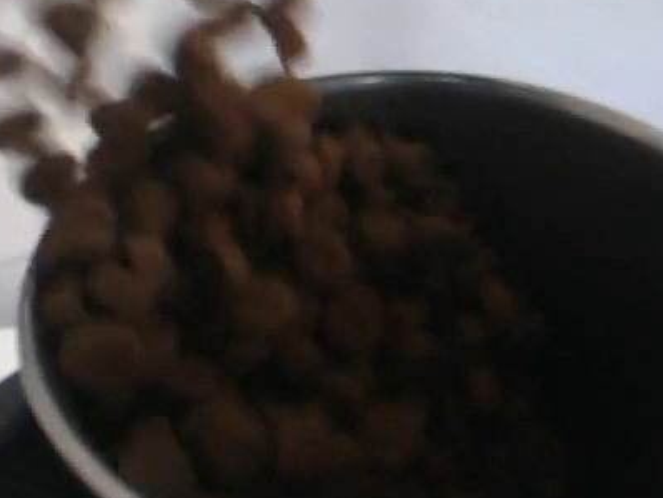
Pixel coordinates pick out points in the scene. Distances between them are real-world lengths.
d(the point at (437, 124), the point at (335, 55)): 24.0 cm
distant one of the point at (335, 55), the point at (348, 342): the point at (335, 55)
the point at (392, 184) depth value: 12.2 cm
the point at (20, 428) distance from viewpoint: 8.4 cm
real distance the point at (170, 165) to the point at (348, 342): 3.3 cm
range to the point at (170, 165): 11.0 cm
